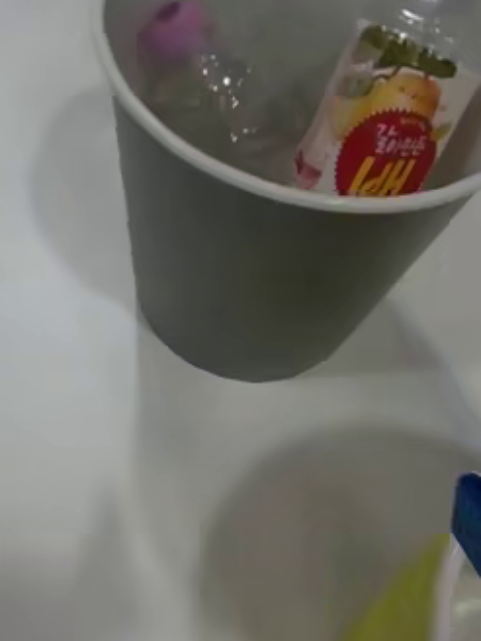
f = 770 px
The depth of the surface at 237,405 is 49.1 centimeters.
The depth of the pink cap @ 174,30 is 37.6 centimeters.
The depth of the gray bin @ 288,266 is 34.6 centimeters.
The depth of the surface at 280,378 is 49.7 centimeters.
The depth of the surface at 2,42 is 60.2 centimeters.
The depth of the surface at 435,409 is 51.3 centimeters.
